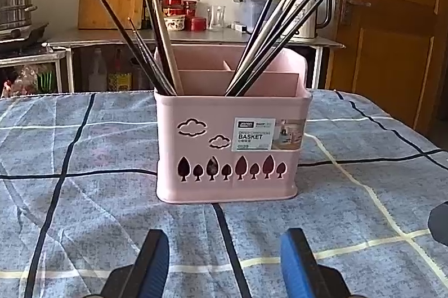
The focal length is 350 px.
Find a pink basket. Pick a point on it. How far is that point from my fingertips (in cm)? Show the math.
Where the fingertips would meet: pixel (221, 239), depth ~ 13.1 cm
Pink basket: pixel (223, 149), depth ~ 32.5 cm
Ahead = object depth - fingertip depth = 32.5 - 13.1 = 19.4 cm
Right of the fingertips ~ 0.1 cm
Down from the fingertips ~ -3.4 cm
Straight-line distance = sqrt(ahead**2 + right**2 + down**2) = sqrt(19.4**2 + 0.1**2 + (-3.4)**2) = 19.7 cm
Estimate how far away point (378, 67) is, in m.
1.57
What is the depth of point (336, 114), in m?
0.60
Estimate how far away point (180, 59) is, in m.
0.36
